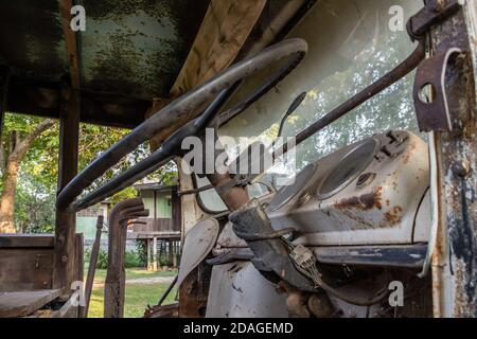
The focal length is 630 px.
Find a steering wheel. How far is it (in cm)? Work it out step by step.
Pixel: (175, 117)
Opposite edges: (58, 208), (302, 40)
Size in the image = sqrt((302 - 58)^2 + (208 - 40)^2) = 296 px
Real size ≈ 48.2 cm
Distance = focal length * real size / size in the image = 630 * 48.2 / 296 = 102.6 cm
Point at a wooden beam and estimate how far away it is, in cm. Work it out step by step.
Pixel: (63, 180)
Opposite edges: (63, 286), (69, 89)
Size in the image = sqrt((69 - 63)^2 + (286 - 89)^2) = 197 px
Real size ≈ 66.8 cm
Distance = focal length * real size / size in the image = 630 * 66.8 / 197 = 213.6 cm
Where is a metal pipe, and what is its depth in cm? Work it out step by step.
Pixel: (360, 96)
Opposite edges: (274, 157), (424, 52)
Size in the image = sqrt((424 - 274)^2 + (157 - 52)^2) = 183 px
Real size ≈ 37.5 cm
Distance = focal length * real size / size in the image = 630 * 37.5 / 183 = 129.1 cm
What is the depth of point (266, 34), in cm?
161.3
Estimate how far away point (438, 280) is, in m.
0.873
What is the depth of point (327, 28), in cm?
153.3
